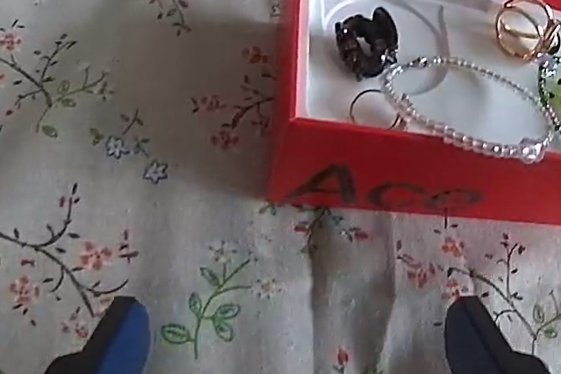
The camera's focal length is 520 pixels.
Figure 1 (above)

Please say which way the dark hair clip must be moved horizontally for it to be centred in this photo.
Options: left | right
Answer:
left
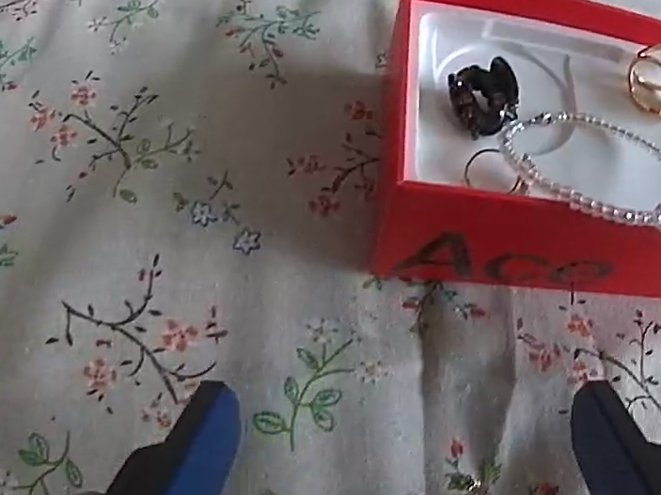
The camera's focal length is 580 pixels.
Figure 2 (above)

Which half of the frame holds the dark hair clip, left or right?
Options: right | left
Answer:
right
